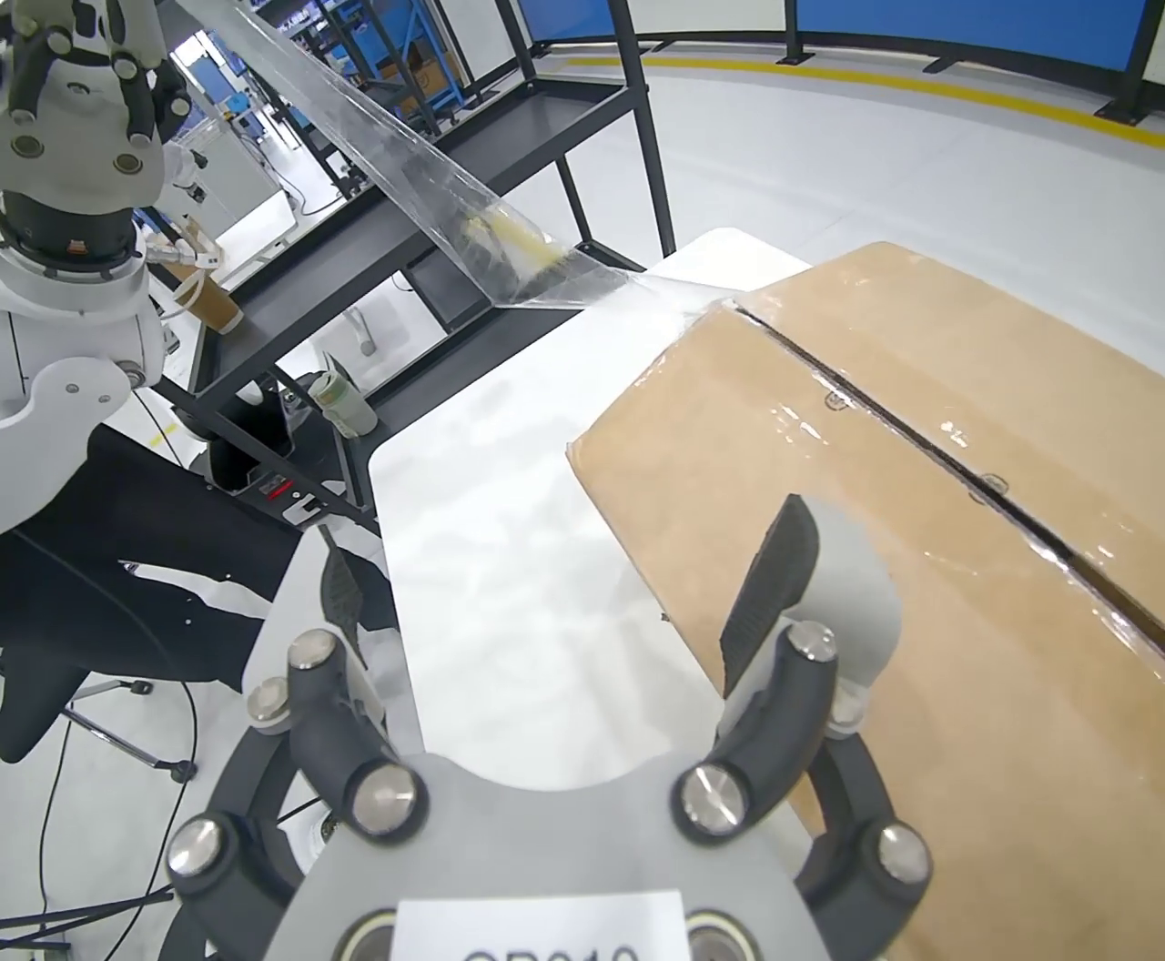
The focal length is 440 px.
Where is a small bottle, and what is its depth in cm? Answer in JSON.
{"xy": [341, 404], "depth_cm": 84.6}
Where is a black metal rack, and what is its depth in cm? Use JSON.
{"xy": [510, 155], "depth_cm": 63.1}
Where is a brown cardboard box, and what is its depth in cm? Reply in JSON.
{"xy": [910, 410], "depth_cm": 19.5}
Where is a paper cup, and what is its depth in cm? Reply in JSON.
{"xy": [214, 304], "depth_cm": 64.3}
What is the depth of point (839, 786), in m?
0.075
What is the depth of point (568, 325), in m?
0.595
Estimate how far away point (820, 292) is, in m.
0.250
